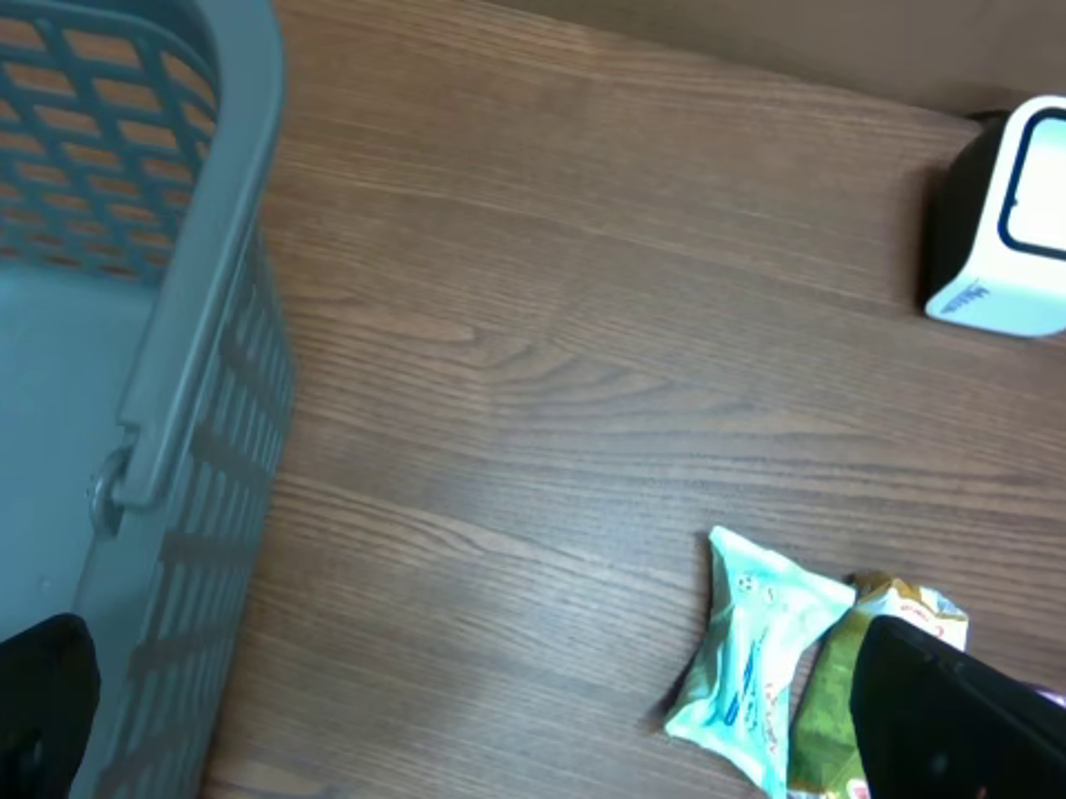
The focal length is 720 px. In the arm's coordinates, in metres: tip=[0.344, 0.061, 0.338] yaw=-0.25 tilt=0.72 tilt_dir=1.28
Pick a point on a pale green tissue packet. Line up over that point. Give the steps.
Pale green tissue packet: pixel (778, 602)
Where the gripper would land: (435, 611)
Gap right in the image ≈ 0.192 m
Gap up in the image ≈ 0.007 m
Image right, in the arm's axes = (cos(yaw), sin(yaw)) = (cos(-0.25), sin(-0.25)) = (0.969, -0.247)
Image up, in the arm's axes = (-sin(yaw), cos(yaw)) = (0.247, 0.969)
Move = gap right * image right + gap up * image up = 0.192 * (0.969, -0.247) + 0.007 * (0.247, 0.969) = (0.188, -0.041) m
Goal = tip + move = (0.344, 0.061) + (0.188, -0.041) = (0.532, 0.020) m
Length of the move = sqrt(0.188^2 + (-0.041)^2) = 0.192 m
Already lined up (within 0.02 m)? 0.192 >= 0.02, so no
